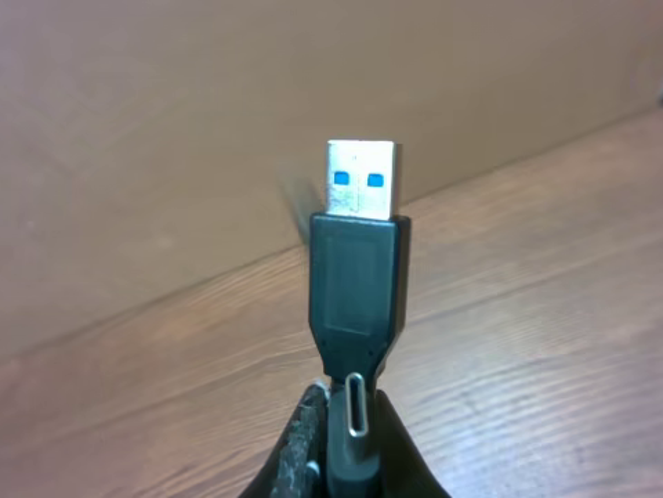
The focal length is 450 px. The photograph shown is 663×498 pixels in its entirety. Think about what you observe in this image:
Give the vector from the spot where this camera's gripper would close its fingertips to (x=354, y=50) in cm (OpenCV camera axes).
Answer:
(1.6, -22.4, 33.1)

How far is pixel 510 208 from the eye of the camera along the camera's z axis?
1.835ft

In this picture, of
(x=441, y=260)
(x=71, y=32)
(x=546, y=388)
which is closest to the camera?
(x=71, y=32)

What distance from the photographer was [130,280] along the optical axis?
0.671 m

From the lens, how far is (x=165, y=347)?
26.25 inches

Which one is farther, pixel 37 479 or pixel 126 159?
pixel 37 479

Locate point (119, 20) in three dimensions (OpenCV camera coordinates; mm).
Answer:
(-174, -188, 377)

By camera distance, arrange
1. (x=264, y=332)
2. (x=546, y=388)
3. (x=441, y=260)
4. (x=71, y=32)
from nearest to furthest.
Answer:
(x=71, y=32) → (x=546, y=388) → (x=441, y=260) → (x=264, y=332)

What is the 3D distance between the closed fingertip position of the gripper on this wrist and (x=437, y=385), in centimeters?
42.7

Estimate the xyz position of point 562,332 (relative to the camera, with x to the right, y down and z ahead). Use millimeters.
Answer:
(249, 90, 464)

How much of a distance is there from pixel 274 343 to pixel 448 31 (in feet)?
1.382

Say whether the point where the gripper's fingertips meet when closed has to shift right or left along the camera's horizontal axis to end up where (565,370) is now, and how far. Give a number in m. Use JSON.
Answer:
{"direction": "right", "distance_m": 0.236}

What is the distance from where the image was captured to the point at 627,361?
42.7cm

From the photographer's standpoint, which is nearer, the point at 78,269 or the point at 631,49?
the point at 631,49

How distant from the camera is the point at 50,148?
472 millimetres

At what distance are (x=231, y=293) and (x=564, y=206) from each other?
1.534ft

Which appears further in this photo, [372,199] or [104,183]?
[104,183]

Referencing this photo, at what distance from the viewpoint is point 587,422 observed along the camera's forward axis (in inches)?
16.41

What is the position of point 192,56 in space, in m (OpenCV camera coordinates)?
(-0.124, -0.174, 0.410)

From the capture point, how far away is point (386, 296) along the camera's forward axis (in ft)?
0.295

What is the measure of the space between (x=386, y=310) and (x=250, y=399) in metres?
0.525

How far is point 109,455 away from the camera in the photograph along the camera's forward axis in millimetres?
613

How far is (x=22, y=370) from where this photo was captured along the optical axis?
760 millimetres

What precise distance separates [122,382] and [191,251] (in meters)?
0.219

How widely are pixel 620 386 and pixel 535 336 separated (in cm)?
9.1

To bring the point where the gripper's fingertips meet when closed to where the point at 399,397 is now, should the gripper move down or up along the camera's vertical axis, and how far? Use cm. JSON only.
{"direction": "down", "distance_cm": 13.2}

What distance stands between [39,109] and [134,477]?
0.446 m
